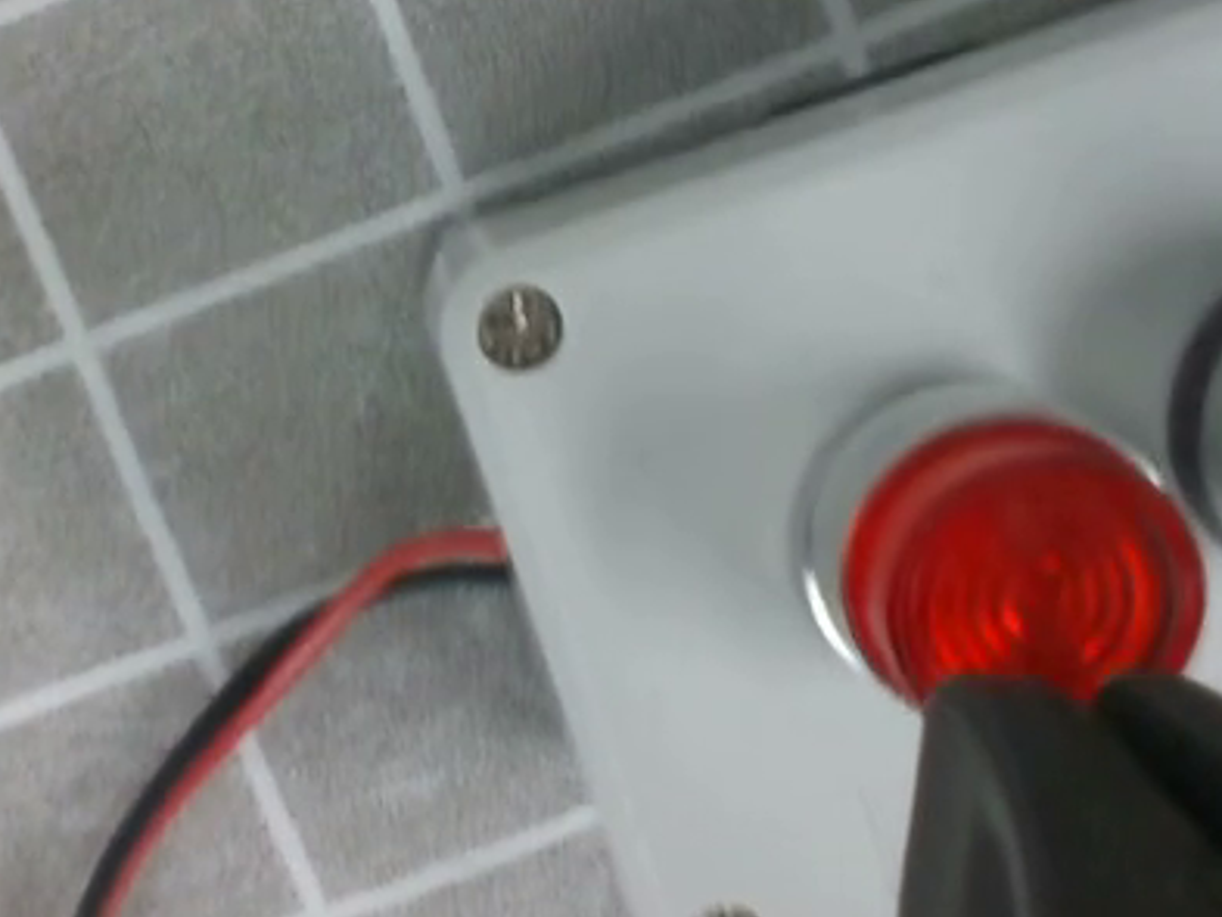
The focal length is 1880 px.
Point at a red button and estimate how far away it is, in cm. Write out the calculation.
Location: (1021, 570)
Edges: (805, 549), (1191, 534)
Span in pixels = sqrt((1191 - 805)**2 + (549 - 534)**2) = 386 px
Physical span ~ 2.9 cm
Distance = focal length * physical span / span in pixels = 1880 * 2.9 / 386 = 14.1 cm
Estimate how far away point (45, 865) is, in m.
0.23
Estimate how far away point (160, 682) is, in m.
0.23
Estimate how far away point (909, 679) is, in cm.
13.7
